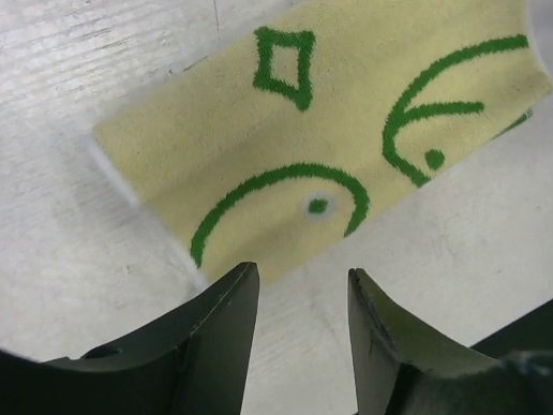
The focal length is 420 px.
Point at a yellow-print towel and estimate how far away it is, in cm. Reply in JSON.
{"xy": [280, 144], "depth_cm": 23.5}
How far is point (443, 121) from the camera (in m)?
0.267
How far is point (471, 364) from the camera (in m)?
0.068
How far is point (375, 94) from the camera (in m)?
0.247
